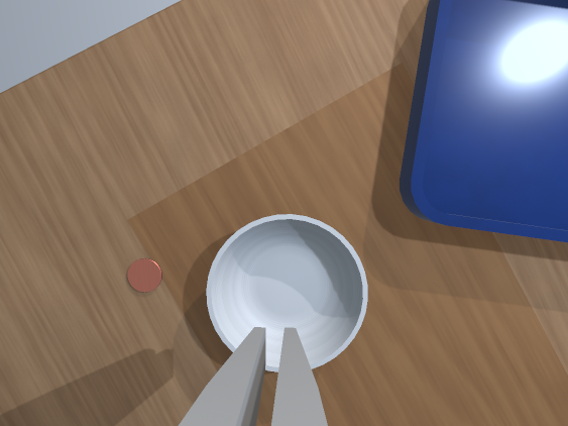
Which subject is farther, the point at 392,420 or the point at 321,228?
the point at 392,420

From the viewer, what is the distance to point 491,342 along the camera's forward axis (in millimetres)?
252

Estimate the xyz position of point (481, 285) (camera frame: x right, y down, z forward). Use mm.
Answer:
(133, 49, 250)

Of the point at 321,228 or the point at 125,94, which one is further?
the point at 125,94

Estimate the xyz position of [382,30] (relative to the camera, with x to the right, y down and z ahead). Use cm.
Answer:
(6.3, -11.7, 24.0)

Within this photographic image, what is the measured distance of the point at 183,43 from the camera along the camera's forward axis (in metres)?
0.244

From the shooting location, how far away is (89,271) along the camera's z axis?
0.255 metres

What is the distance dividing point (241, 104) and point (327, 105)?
0.056 m

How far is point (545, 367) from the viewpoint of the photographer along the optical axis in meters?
0.253

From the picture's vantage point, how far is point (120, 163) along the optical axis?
0.250 m

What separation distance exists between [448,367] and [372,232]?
0.107 metres

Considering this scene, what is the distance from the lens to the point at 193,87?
245 mm

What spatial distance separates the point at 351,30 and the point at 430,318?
0.196 meters

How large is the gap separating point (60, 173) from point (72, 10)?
841mm

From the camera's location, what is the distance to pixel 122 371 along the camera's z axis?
260 millimetres

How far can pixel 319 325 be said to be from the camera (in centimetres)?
24.6
